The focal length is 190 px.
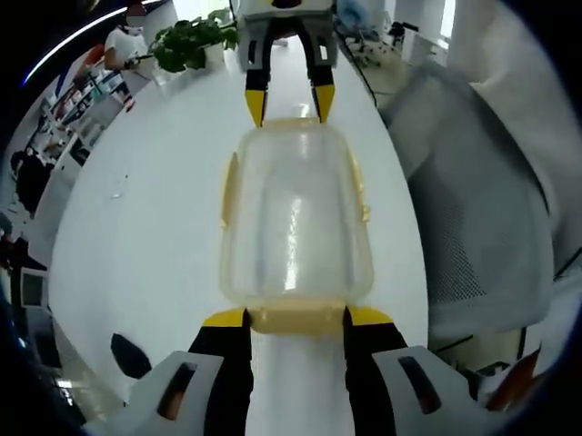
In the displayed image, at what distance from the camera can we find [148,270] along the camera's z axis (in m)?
0.233

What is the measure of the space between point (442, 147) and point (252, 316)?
1.108 feet

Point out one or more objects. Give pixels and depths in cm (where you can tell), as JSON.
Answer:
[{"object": "yellow latch", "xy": [296, 320], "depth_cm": 10.8}, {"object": "potted plant", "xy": [186, 42]}, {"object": "clear plastic food container", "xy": [294, 219]}, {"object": "white bench", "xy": [145, 226], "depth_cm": 26.6}]

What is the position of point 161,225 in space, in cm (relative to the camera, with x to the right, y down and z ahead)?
(-22.3, 1.1, 26.4)

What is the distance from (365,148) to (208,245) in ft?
0.946

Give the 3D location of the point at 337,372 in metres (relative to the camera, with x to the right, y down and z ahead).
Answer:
(0.049, 0.178, 0.167)

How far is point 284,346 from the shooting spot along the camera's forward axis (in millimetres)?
186

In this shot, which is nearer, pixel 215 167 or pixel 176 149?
pixel 215 167

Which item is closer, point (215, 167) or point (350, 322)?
point (350, 322)

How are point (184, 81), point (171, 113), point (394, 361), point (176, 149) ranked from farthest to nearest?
point (184, 81) → point (171, 113) → point (176, 149) → point (394, 361)

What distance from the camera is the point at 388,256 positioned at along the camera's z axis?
0.221 metres

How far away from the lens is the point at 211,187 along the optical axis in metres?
0.285

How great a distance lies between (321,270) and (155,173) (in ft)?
1.232

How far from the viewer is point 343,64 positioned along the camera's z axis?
1.557ft

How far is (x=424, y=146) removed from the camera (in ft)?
0.877

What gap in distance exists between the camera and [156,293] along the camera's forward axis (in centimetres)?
21.7

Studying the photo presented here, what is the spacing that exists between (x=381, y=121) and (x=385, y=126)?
1.8 cm

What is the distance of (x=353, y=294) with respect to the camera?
7.61 inches
